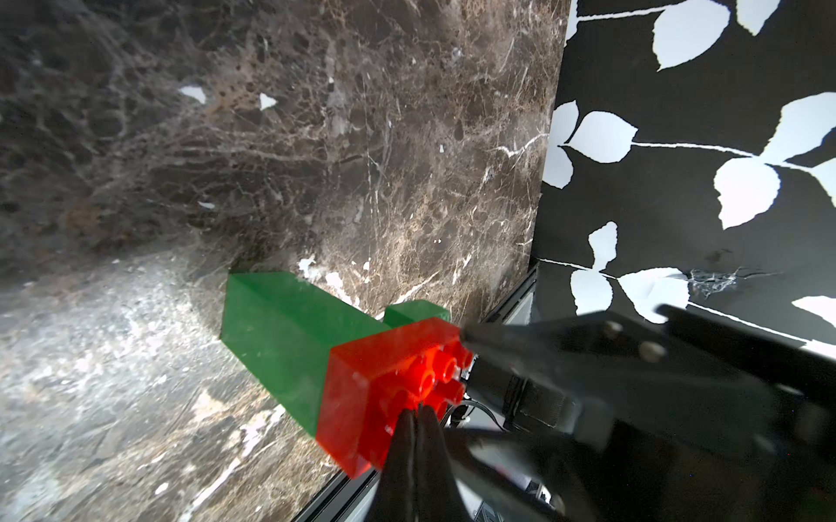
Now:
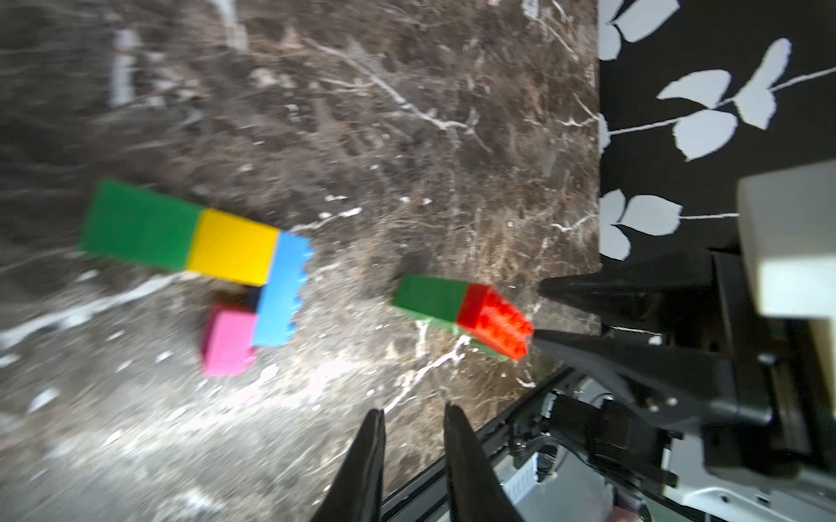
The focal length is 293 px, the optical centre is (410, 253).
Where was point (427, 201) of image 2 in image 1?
[268, 102]
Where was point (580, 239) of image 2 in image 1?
[526, 166]
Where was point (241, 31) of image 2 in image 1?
out of view
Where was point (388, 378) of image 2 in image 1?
[208, 446]
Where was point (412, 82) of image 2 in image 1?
out of view
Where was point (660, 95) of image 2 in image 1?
out of view
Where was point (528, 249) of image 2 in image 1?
[464, 185]
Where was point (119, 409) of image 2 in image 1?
out of view
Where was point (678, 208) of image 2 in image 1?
[633, 131]
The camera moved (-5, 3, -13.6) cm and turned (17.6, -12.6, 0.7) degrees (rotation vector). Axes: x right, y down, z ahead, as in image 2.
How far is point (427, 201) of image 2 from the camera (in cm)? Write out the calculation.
Same point in image 1: (268, 102)
Lens distortion: small, but non-square pixels can throw off triangulation
Depth by eye: about 29.4 cm
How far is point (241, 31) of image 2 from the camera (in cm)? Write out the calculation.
Same point in image 1: out of view, so can't triangulate
Depth by eye: about 18.9 cm
